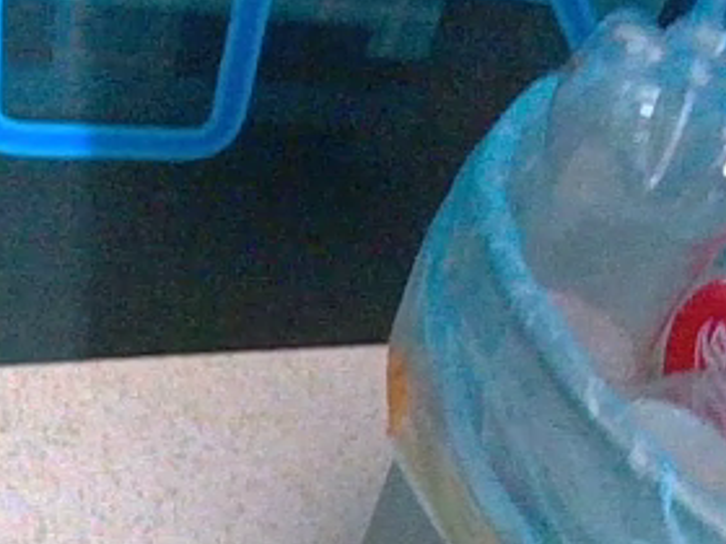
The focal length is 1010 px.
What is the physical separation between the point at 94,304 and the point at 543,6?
285 millimetres

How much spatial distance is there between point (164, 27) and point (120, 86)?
3.5 centimetres

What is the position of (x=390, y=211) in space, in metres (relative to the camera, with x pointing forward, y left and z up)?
(0.585, -0.016, 0.034)

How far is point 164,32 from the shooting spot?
465mm

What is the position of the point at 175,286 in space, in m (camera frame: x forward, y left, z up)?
(0.568, 0.105, -0.009)

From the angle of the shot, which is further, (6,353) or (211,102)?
(6,353)

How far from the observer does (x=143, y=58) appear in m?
0.469

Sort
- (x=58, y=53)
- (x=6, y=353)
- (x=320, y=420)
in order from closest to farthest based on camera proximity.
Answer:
(x=58, y=53)
(x=6, y=353)
(x=320, y=420)

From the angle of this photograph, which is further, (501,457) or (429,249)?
(429,249)

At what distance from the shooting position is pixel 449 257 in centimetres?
30.4

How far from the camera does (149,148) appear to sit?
50.3 centimetres

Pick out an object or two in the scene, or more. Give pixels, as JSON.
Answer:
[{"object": "clear crushed bottle", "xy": [667, 136]}]

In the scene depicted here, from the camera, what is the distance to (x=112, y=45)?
1.512 ft

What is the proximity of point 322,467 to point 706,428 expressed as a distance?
0.337 meters

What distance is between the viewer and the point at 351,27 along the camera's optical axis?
496 mm

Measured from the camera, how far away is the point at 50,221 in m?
0.511

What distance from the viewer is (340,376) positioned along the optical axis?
2.063 ft

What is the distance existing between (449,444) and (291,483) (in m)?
0.278
